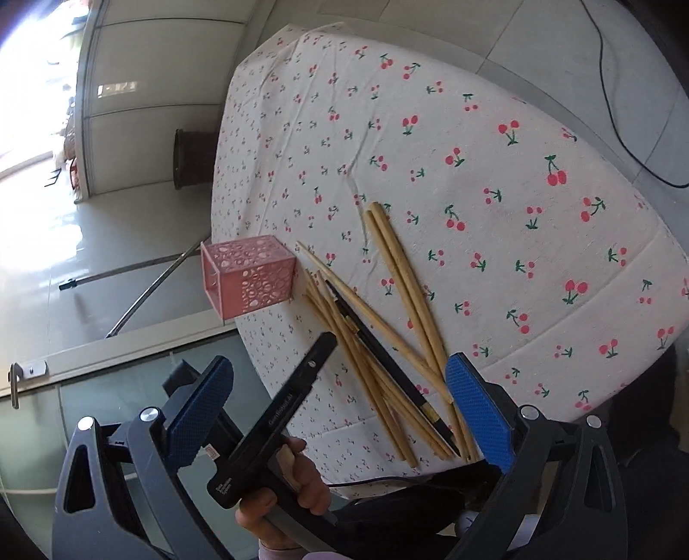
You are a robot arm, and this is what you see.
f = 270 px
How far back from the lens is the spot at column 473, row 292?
Approximately 162mm.
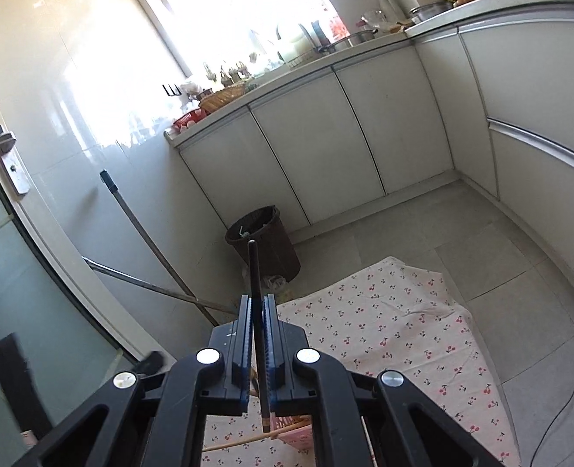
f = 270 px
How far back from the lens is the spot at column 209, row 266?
Approximately 1099mm.
